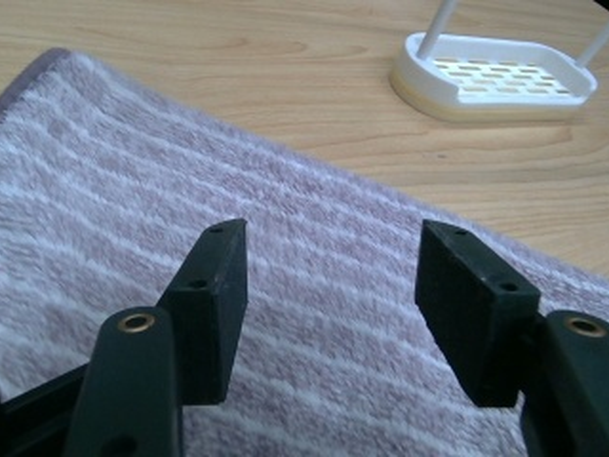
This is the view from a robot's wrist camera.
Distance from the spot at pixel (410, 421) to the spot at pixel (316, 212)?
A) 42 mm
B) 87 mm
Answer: B
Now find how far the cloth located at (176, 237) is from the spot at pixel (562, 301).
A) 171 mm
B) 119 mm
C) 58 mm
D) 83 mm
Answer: A
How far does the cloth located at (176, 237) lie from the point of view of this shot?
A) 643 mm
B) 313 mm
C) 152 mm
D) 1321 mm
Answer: C
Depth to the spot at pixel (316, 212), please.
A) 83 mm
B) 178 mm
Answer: B
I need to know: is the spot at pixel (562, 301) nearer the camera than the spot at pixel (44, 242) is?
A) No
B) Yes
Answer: A
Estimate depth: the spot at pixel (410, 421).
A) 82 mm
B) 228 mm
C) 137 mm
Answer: C
